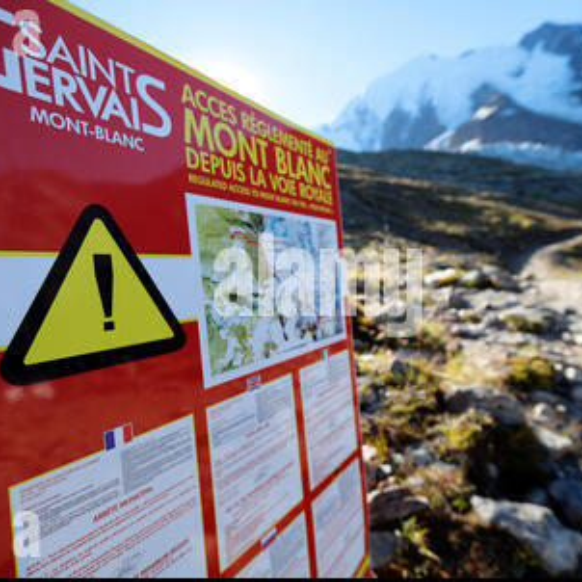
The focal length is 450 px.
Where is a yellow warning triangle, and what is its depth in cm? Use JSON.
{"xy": [91, 309], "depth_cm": 71.2}
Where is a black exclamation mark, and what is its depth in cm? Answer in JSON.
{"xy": [105, 286], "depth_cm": 72.8}
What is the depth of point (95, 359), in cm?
71.2
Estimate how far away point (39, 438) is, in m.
0.658
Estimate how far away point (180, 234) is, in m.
0.842
